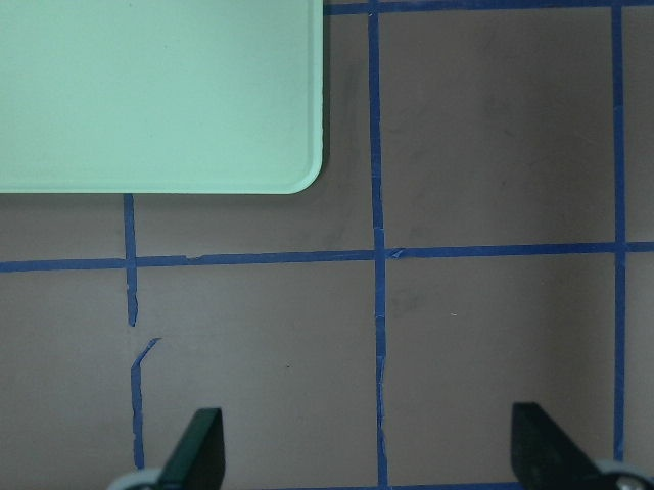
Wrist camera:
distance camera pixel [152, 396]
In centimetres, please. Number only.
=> 48.0
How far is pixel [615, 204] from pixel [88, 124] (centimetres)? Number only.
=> 52.4
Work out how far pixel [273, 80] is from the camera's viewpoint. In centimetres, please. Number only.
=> 45.9
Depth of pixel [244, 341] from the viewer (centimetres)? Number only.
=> 47.7
